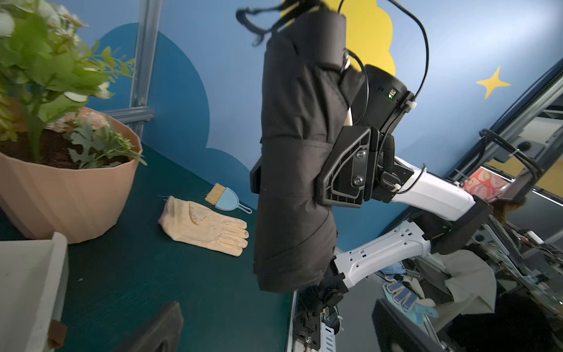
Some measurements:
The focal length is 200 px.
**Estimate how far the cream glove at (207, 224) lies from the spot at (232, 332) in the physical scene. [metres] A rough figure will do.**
0.25

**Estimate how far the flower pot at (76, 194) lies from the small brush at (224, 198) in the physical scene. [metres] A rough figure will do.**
0.39

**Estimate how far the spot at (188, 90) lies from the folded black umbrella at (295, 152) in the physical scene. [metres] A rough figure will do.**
0.65

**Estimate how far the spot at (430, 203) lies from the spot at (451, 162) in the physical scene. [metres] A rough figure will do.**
0.37

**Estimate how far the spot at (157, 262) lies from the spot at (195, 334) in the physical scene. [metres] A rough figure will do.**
0.15

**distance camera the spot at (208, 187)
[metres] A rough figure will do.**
0.65

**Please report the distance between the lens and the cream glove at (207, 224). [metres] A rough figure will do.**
0.54

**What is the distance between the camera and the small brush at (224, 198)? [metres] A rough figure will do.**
0.66

